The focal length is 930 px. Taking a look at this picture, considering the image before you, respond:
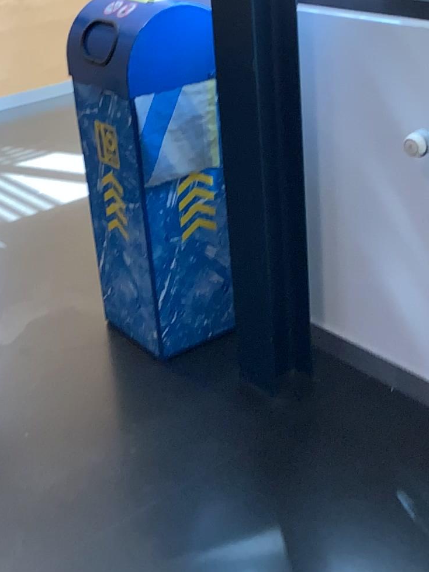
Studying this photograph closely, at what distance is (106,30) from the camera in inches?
101

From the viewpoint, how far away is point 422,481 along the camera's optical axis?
2.34 m

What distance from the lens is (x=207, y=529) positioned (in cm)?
226

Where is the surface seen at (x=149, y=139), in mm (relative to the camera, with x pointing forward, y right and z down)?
(2643, -184, -417)

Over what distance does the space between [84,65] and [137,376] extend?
949mm

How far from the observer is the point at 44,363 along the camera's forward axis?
2.99 metres

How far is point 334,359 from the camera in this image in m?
2.86

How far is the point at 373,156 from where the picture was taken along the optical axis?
2462 millimetres

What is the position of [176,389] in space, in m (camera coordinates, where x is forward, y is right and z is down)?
(2.81, -0.11, 0.30)

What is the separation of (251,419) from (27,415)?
64 centimetres

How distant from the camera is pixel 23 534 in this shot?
7.53ft

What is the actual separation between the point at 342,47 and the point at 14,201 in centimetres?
233

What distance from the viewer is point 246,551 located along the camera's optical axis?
7.16ft

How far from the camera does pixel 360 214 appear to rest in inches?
102

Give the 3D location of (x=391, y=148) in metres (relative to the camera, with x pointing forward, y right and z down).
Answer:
(2.40, 0.46, -0.36)
